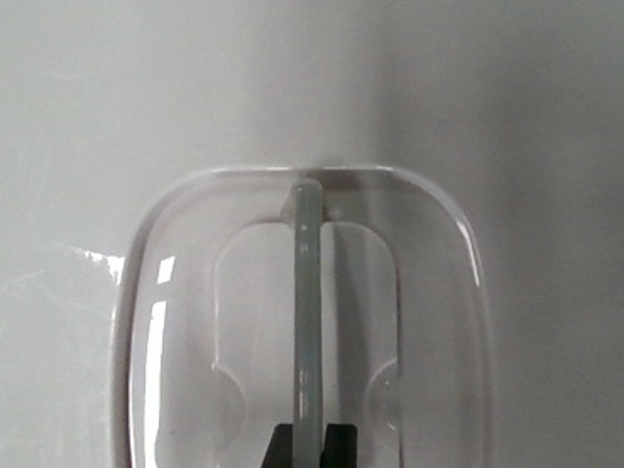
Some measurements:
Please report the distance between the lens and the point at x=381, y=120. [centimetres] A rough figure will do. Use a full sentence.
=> The distance between the lens and the point at x=381, y=120 is 21cm.
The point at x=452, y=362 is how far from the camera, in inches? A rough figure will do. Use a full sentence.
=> In camera coordinates, the point at x=452, y=362 has a depth of 8in.
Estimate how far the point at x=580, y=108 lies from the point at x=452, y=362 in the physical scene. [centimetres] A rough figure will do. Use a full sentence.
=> The actual distance between the point at x=452, y=362 and the point at x=580, y=108 is close to 9cm.
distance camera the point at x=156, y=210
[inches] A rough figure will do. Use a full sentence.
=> Along the camera's viewing axis, the point at x=156, y=210 is 8in out.
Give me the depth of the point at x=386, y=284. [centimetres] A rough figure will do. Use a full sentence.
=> Looking through the camera, the point at x=386, y=284 is about 21cm away.
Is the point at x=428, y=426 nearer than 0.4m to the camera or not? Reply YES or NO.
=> YES
